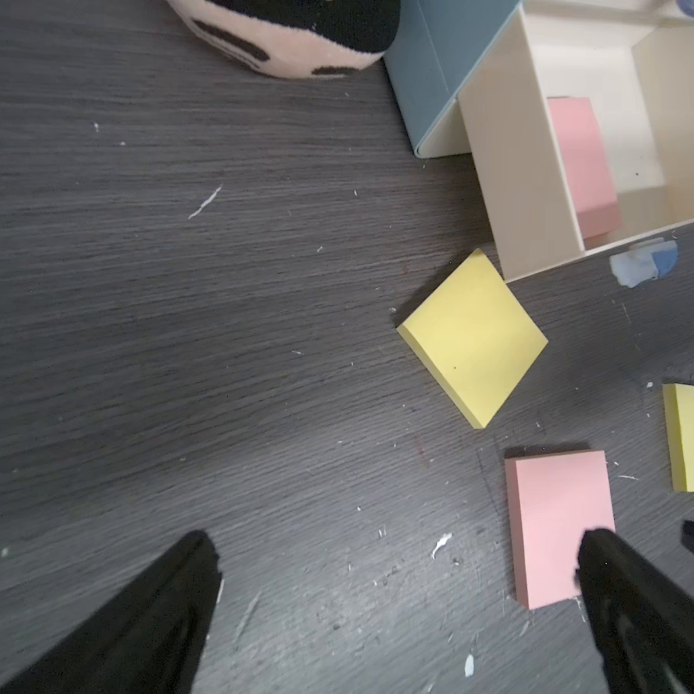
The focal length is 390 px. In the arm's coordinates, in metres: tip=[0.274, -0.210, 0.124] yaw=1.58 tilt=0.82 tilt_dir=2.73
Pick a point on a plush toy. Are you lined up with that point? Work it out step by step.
Plush toy: pixel (290, 37)
Spot straight below the gripper: (301, 499)
Gap right in the image ≈ -0.028 m
Gap up in the image ≈ 0.190 m
Image right, in the arm's axes = (cos(yaw), sin(yaw)) = (cos(1.58), sin(1.58)) = (-0.009, 1.000)
Image up, in the arm's axes = (-sin(yaw), cos(yaw)) = (-1.000, -0.009)
Move = gap right · image right + gap up · image up = -0.028 · (-0.009, 1.000) + 0.190 · (-1.000, -0.009) = (-0.190, -0.030) m
Target = tip + move = (0.274, -0.210) + (-0.190, -0.030) = (0.084, -0.240) m
Length of the move = √((-0.190)² + (-0.030)²) = 0.192 m
Lined up (within 0.02 m)? 0.192 ≥ 0.02, so no
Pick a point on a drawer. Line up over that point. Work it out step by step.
Drawer: pixel (645, 66)
Spot straight below the gripper: (301, 499)
Gap right in the image ≈ 0.205 m
Gap up in the image ≈ 0.260 m
Image right, in the arm's axes = (cos(yaw), sin(yaw)) = (cos(1.58), sin(1.58)) = (-0.009, 1.000)
Image up, in the arm's axes = (-sin(yaw), cos(yaw)) = (-1.000, -0.009)
Move = gap right · image right + gap up · image up = 0.205 · (-0.009, 1.000) + 0.260 · (-1.000, -0.009) = (-0.262, 0.203) m
Target = tip + move = (0.274, -0.210) + (-0.262, 0.203) = (0.012, -0.007) m
Length of the move = √((-0.262)² + 0.203²) = 0.331 m
Lined up before moving (within 0.02 m)? 0.331 ≥ 0.02, so no
